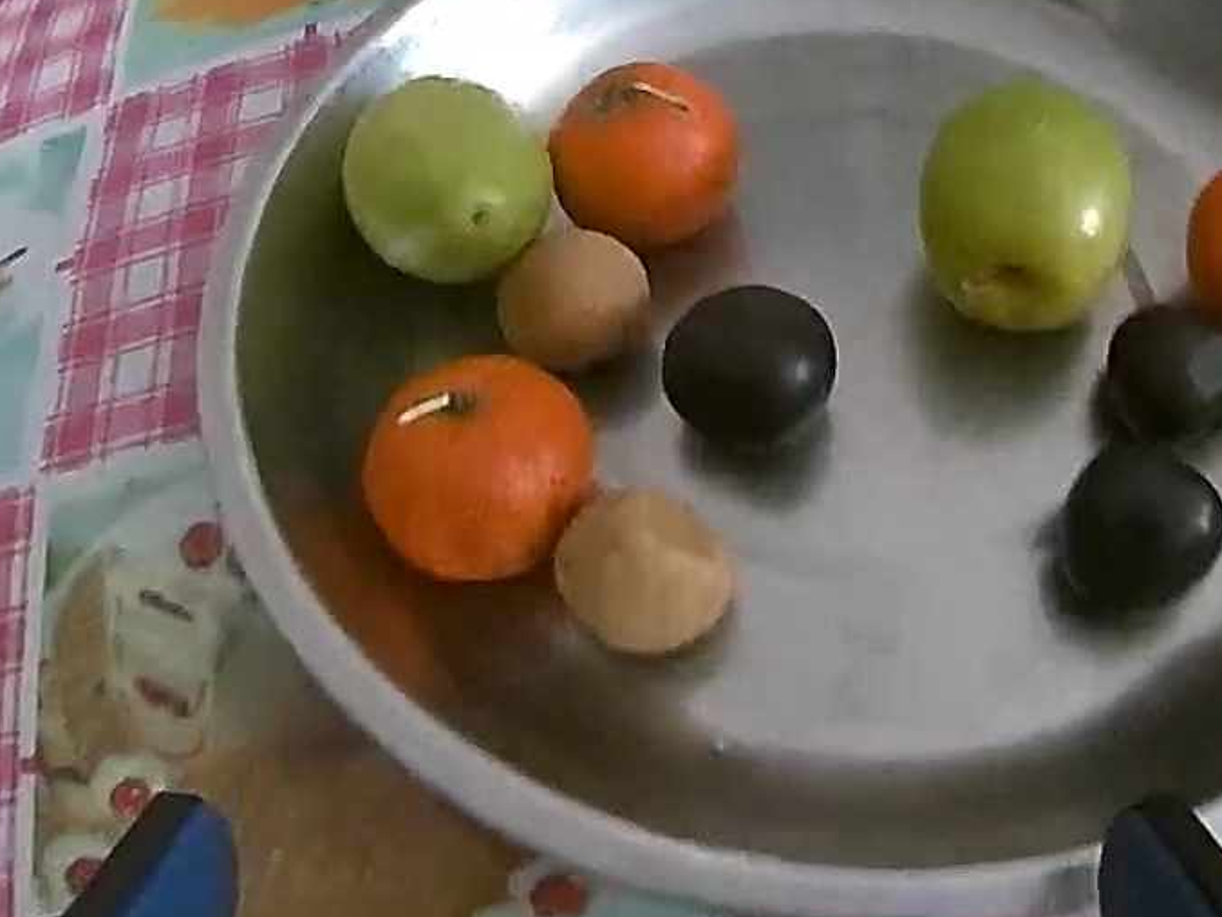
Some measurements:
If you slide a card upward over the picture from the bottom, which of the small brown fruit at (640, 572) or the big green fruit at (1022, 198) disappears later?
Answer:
the big green fruit
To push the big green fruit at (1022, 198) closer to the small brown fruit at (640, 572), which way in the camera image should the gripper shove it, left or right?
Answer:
left
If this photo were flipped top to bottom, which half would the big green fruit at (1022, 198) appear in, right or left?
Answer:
right
